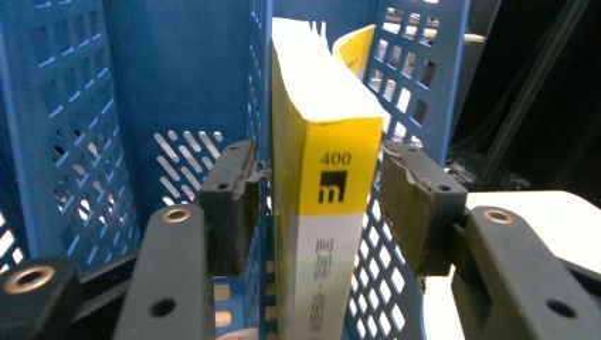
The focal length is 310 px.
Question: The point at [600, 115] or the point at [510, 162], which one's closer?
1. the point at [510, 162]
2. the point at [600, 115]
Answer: 2. the point at [600, 115]

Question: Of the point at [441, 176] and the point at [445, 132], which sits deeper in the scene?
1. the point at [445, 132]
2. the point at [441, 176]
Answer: 1. the point at [445, 132]

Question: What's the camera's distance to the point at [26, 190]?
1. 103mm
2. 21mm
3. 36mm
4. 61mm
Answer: 1. 103mm

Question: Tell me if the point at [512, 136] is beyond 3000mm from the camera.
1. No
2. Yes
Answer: 1. No

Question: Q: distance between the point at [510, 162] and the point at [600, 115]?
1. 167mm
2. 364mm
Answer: 2. 364mm

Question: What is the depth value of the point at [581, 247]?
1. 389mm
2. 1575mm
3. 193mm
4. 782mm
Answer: 1. 389mm

